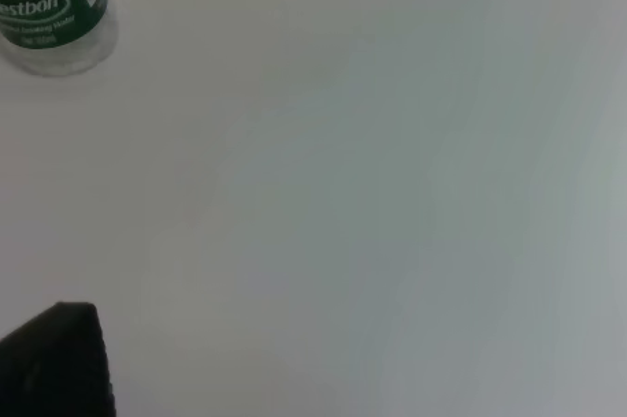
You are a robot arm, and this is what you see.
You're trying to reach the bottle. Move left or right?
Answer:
left
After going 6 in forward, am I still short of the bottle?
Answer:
yes
